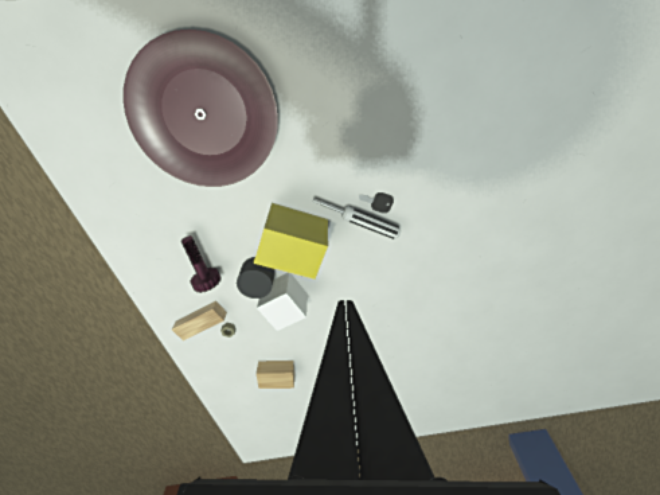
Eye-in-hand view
### Distance of the nut seen at 226,328 from the lens?
Options: 1.091 meters | 0.252 meters | 2.269 meters | 0.525 meters
0.525 meters

### Which sits closer to the camera, the bolt seen at 203,275 or the block seen at 293,241, in this frame?
Options: the bolt | the block
the block

### Give the depth of the cap seen at 254,279 relative to the camera.
Options: 0.291 meters | 0.450 meters
0.450 meters

### Distance between the cap seen at 254,279 and the screwdriver seen at 364,221 please
Options: 0.074 meters | 0.034 meters | 0.159 meters
0.159 meters

